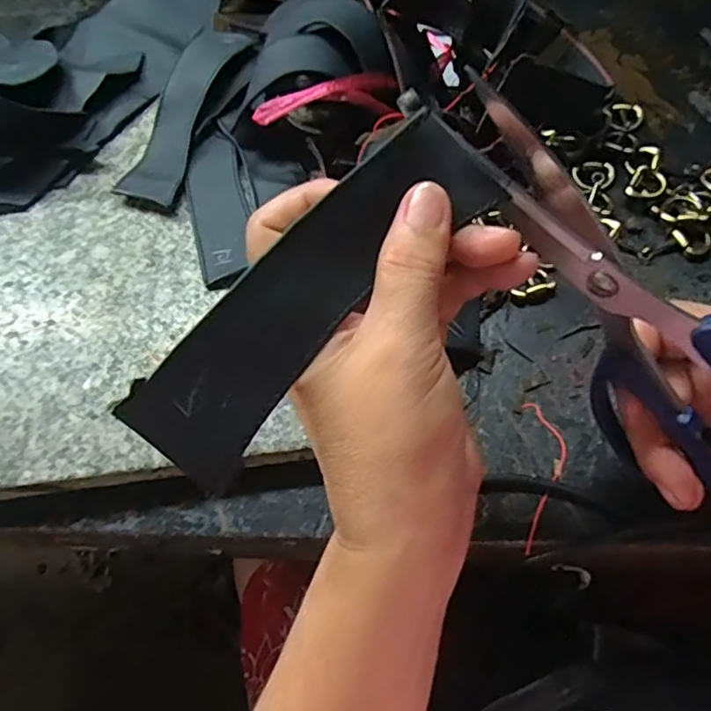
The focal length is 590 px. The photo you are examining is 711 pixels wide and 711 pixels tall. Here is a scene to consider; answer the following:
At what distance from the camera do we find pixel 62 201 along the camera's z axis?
347mm

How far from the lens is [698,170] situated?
34.6cm

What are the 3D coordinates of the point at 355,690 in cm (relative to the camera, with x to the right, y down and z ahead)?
(0.0, 11.4, 20.1)

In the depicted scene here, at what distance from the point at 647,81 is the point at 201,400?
37.7cm

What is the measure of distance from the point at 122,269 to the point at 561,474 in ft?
0.828

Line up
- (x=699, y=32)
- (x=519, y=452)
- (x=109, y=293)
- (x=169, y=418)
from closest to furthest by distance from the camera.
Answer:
(x=169, y=418)
(x=519, y=452)
(x=109, y=293)
(x=699, y=32)

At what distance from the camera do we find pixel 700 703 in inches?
11.86

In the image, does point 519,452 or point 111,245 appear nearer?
point 519,452

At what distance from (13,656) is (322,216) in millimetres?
1046

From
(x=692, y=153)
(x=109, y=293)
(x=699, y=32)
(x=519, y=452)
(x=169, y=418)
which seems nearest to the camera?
(x=169, y=418)

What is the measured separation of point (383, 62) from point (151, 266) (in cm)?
17.4

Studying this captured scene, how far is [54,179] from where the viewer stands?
0.351 m

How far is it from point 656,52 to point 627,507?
32.1 centimetres

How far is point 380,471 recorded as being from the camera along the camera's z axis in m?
0.179

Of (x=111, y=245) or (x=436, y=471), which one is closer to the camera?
(x=436, y=471)

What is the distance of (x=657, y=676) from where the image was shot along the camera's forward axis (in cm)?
31.9

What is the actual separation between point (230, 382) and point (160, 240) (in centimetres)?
18.1

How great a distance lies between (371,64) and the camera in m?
0.328

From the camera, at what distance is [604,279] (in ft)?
0.662

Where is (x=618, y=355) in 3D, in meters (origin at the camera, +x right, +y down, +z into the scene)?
(0.100, 0.000, 0.225)

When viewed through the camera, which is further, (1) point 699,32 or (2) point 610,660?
(1) point 699,32

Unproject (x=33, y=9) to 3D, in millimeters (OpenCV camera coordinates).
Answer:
(-255, -274, 467)

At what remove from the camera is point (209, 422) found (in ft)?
0.589
